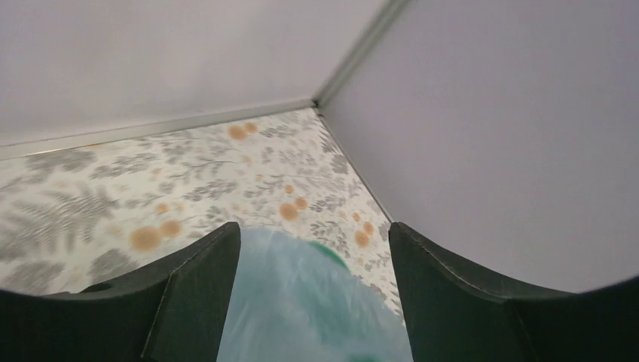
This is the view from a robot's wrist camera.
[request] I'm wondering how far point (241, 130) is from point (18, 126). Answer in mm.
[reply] Looks like 354 millimetres.
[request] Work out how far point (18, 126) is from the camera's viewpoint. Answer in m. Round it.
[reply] The depth is 0.45 metres.
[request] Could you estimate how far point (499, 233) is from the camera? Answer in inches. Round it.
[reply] 28 inches or so.
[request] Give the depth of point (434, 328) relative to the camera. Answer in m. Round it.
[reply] Roughly 0.09 metres from the viewpoint.
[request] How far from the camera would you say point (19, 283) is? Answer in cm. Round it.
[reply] 39 centimetres from the camera.
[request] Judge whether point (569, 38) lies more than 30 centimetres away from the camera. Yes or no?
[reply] yes
